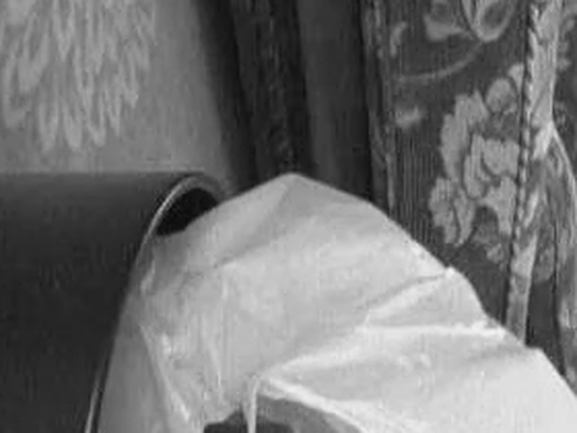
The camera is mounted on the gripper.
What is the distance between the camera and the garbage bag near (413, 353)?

8.5 inches

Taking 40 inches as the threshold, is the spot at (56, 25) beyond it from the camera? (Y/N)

N

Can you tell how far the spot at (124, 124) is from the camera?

29.4 inches

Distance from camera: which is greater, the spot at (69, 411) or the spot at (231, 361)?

the spot at (231, 361)

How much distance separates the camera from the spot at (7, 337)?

8.5 inches

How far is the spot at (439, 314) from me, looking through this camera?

9.1 inches

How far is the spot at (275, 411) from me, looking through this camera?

7.5 inches

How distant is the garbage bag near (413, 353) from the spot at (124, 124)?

23.2 inches

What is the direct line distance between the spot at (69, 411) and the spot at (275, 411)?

2.6 inches

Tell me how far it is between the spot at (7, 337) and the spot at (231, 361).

3.1 inches

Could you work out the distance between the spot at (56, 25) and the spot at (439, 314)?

19.5 inches

